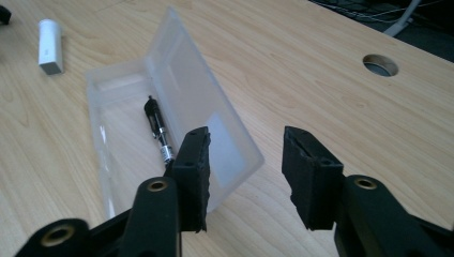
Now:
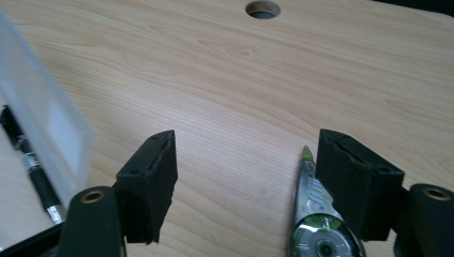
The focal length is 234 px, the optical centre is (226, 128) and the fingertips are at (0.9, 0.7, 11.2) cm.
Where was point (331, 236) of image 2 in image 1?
out of view
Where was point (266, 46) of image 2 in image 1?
[380, 104]
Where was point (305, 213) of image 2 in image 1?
out of view
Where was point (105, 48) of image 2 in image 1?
[230, 65]
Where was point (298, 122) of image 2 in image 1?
[409, 192]
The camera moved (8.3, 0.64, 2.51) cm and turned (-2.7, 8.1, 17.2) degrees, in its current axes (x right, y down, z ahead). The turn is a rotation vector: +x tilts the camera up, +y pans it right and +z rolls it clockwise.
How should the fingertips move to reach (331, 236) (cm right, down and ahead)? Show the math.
In image 1: out of view, so can't triangulate
Estimated depth ≈ 15.4 cm
Right of the camera = (x − centre x) × depth / focal length = (331 − 226) × 15.4 / 234 = 6.9 cm
Down from the camera = (y − centre y) × depth / focal length = (236 − 128) × 15.4 / 234 = 7.1 cm
Offset = (right, down, depth) − fingertips = (6.9, 7.1, 15.4) − (0.9, 0.7, 11.2) = (6.0, 6.4, 4.2) cm
Between the fingers? no
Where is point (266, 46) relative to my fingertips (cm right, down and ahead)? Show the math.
In image 1: (380, 104)
Lens distortion: small
With the camera's turn undone = (380, 104) rotated by (2.7, -8.1, -17.2) degrees = (324, 58)
Disparity in x = 324 − 266 = 58 px
Pixels from centre = 324 − 226 = 98 px
Depth = (focal length × move right − pixels from centre × move ahead) / disparity = (234 × 8.3 − 98 × 2.51) / 58 = (1942.2 − 245.98) / 58 = 1696.22 / 58 = 29.2 cm
Right of the camera = (x − centre x) × depth / focal length = (266 − 226) × 29.2 / 234 = 5.0 cm
Down from the camera = (y − centre y) × depth / focal length = (46 − 128) × 29.2 / 234 = -10.2 cm
Offset = (right, down, depth) − fingertips = (5.0, -10.2, 29.2) − (0.9, 0.7, 11.2) = (4.1, -10.9, 18.0) cm
Between the fingers? no
